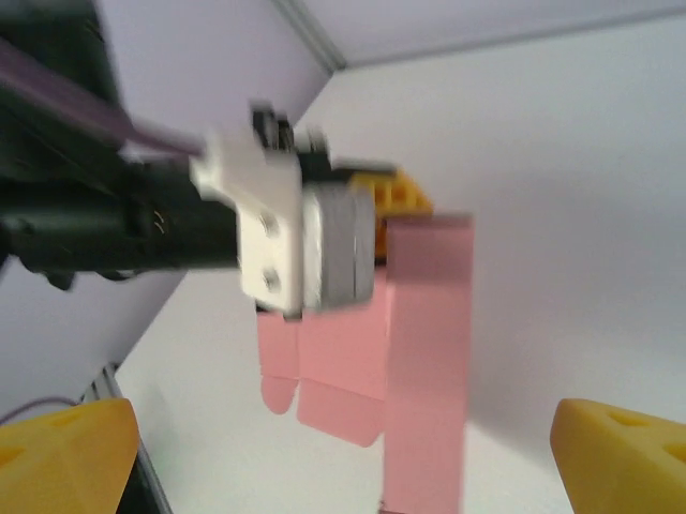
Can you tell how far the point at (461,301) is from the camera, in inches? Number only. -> 8
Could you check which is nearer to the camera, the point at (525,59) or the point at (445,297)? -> point at (445,297)
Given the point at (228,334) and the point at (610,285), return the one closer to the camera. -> point at (610,285)
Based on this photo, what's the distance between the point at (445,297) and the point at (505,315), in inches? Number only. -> 7
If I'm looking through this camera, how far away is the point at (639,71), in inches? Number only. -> 16
